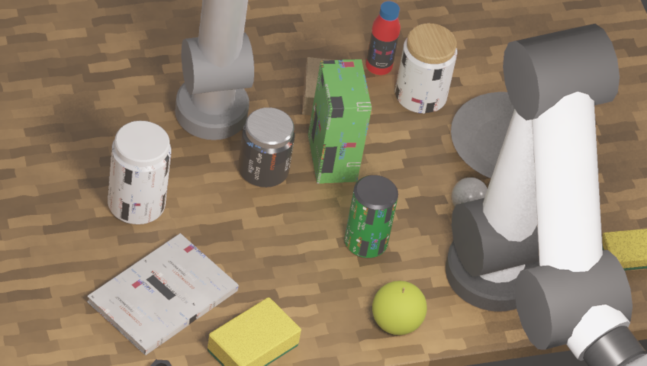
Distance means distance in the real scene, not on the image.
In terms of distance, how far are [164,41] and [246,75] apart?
249 millimetres

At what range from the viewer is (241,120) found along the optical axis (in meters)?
3.939

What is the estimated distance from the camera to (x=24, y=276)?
12.246 feet

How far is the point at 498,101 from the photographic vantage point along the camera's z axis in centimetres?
404.4

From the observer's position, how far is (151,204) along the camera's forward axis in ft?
12.423

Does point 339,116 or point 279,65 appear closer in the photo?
point 339,116

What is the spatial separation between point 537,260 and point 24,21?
919 millimetres

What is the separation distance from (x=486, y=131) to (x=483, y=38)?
20.5 centimetres

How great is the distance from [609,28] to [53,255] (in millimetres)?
1032

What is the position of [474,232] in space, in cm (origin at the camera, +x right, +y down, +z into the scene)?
(21.7, 7.2, 370.7)

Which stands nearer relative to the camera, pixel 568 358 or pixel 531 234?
pixel 531 234

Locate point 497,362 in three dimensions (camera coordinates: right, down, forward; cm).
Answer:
(31.6, 32.7, 467.8)

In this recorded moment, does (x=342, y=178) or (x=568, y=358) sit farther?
(x=568, y=358)

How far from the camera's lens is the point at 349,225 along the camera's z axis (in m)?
3.797

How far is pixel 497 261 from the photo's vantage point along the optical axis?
3.710 meters

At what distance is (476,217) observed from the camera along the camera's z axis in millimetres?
3697

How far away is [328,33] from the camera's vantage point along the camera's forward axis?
4.118 metres
